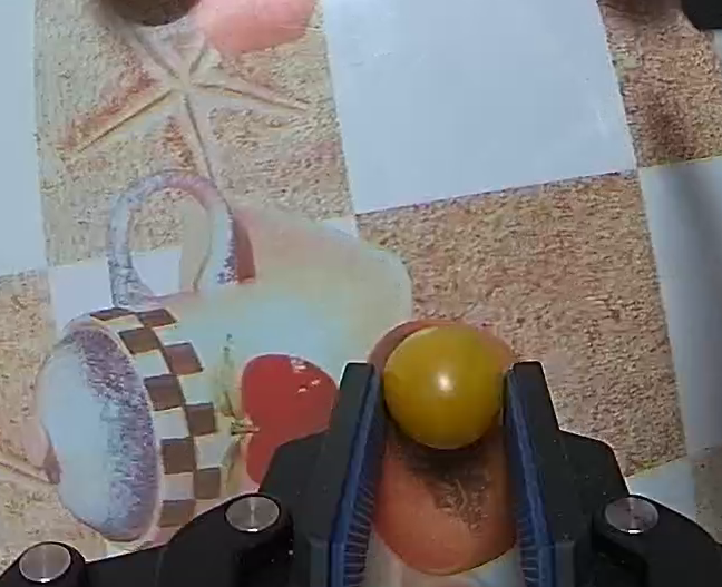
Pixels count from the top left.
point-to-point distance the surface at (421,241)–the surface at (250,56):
5 cm.
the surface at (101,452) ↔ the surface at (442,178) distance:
9 cm.
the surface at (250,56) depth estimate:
13 cm.
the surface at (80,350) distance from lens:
13 cm.
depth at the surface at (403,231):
14 cm.
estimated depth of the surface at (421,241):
14 cm.
